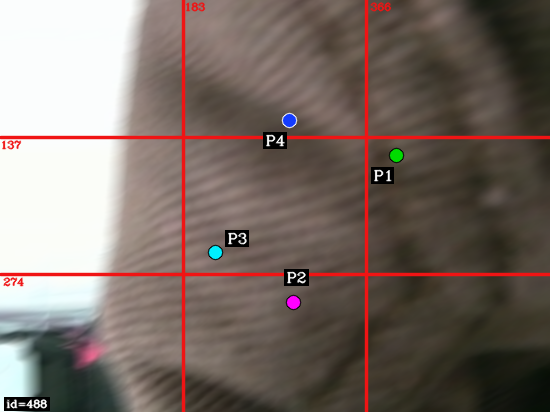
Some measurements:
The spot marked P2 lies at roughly 5.5cm from the camera.
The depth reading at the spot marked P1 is 5.3cm.
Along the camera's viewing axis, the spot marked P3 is 5.9cm out.
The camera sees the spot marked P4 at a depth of 5.7cm.
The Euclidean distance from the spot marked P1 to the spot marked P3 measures 2.2cm.
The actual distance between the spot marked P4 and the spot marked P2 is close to 1.9cm.
